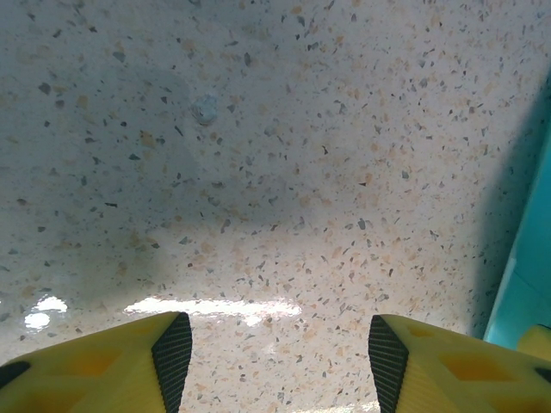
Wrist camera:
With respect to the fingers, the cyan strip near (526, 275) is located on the right.
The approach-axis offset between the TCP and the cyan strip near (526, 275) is 2.0 in.
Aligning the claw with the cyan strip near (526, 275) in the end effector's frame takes 4.3 in right and 0.8 in down.
